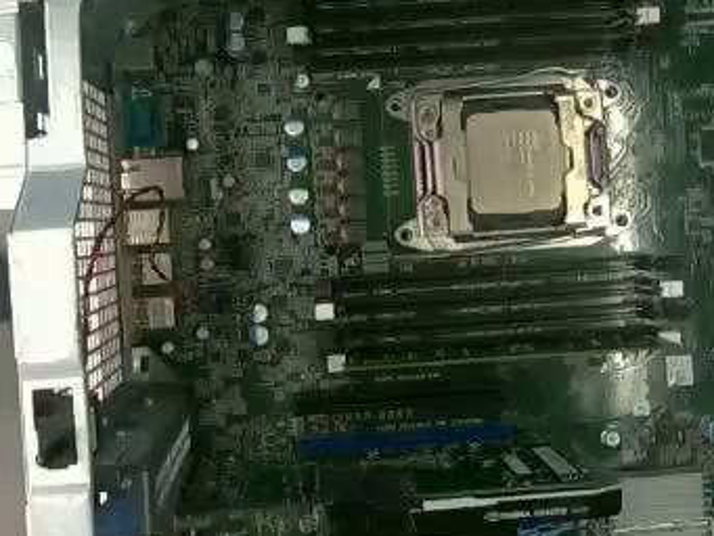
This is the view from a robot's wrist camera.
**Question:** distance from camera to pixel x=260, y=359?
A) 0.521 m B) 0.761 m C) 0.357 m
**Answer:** C) 0.357 m

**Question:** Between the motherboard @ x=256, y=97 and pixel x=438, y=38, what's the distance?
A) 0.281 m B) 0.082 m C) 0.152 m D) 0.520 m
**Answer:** B) 0.082 m

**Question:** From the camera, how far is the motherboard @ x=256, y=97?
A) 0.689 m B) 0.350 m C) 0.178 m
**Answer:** B) 0.350 m

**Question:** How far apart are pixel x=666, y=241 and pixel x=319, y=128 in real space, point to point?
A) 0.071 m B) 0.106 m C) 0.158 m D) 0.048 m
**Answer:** C) 0.158 m

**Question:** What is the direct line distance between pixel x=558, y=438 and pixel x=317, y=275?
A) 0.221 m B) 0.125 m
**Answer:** B) 0.125 m

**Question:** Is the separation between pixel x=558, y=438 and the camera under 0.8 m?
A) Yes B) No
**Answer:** A) Yes

